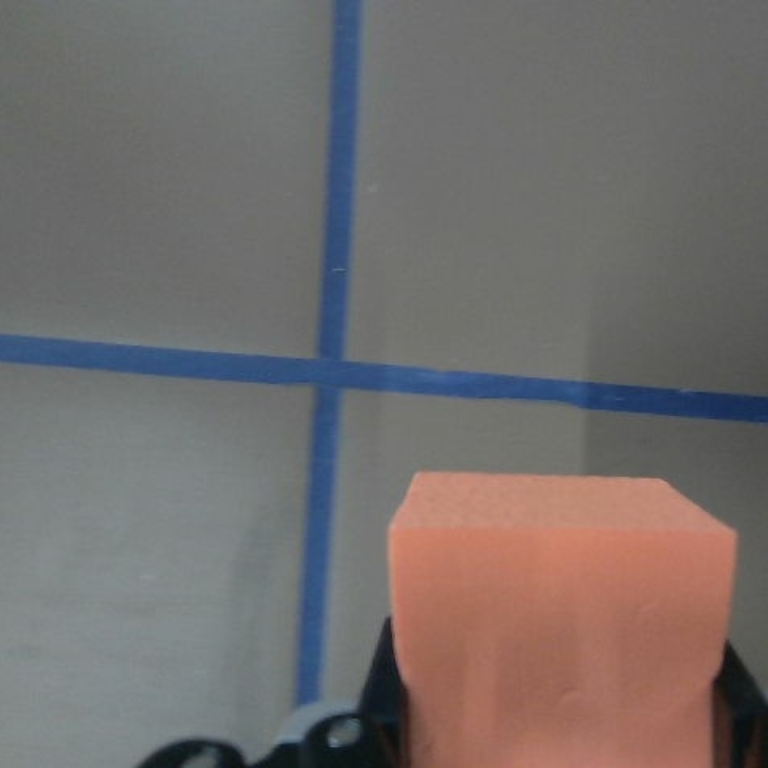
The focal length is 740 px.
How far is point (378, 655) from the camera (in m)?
0.131
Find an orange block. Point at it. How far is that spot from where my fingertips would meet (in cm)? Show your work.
Where the fingertips would meet: at (546, 654), depth ≈ 16.0 cm
Orange block: at (560, 604), depth ≈ 12.3 cm
Ahead = object depth - fingertip depth = 12.3 - 16.0 = -3.7 cm
Right of the fingertips ≈ -0.1 cm
Down from the fingertips ≈ -2.2 cm
Total distance = sqrt(ahead^2 + right^2 + down^2) = sqrt((-3.7)^2 + (-0.1)^2 + (-2.2)^2) = 4.3 cm
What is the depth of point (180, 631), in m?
0.269
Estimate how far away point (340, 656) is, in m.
0.271
